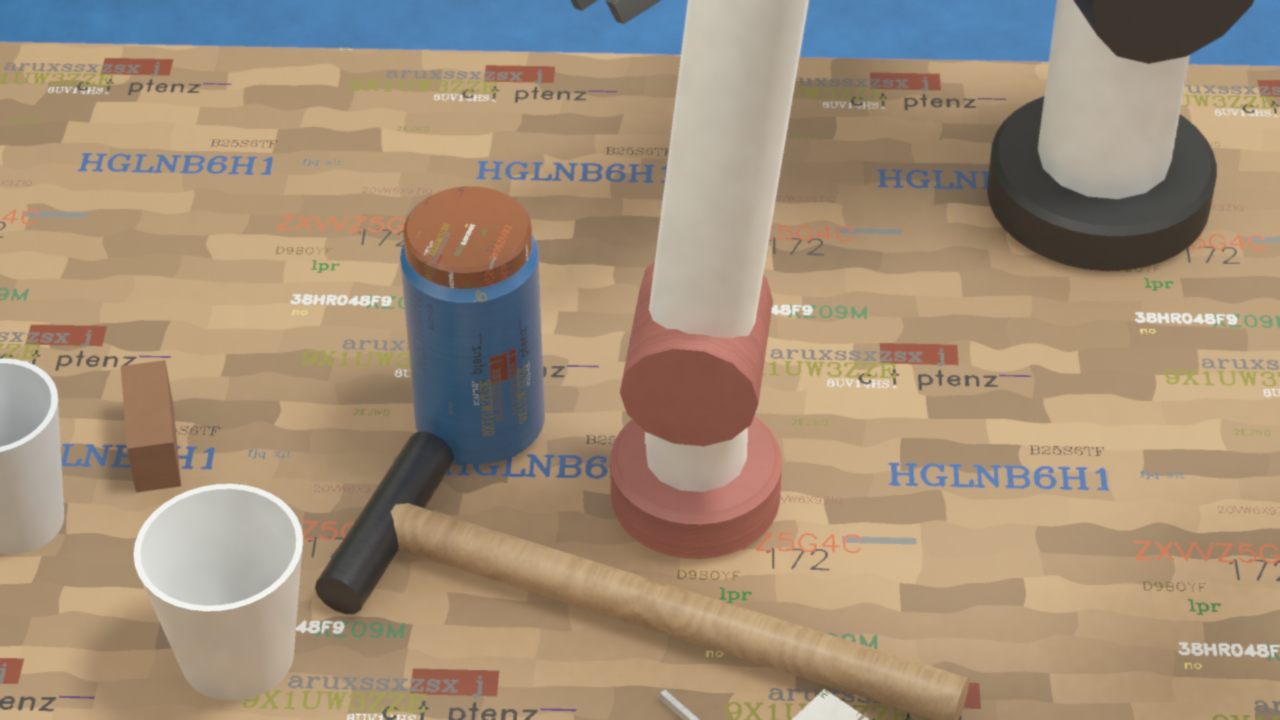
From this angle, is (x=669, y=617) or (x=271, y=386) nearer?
(x=669, y=617)

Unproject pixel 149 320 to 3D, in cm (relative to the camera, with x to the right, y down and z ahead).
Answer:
(-27.9, -2.2, 155.4)

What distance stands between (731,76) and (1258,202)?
0.521 m

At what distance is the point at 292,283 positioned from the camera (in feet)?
5.168

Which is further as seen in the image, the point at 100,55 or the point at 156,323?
the point at 100,55

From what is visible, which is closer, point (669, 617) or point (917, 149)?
point (669, 617)

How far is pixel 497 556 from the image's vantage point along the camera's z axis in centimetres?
139.7

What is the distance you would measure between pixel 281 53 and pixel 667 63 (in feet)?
0.799

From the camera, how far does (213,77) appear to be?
67.23 inches

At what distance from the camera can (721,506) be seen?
1405 millimetres

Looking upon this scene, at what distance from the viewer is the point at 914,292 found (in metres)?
1.567

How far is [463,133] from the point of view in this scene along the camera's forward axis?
5.474 feet

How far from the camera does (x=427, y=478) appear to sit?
143.8cm

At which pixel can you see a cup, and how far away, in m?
(219,568), 1.378 m

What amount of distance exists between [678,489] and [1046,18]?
1797 mm

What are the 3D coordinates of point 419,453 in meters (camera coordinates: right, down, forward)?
(-0.116, 0.049, 1.444)

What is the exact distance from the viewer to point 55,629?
1395mm

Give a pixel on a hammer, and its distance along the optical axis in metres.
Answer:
(608, 591), 1.381 metres

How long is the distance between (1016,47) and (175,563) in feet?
6.156
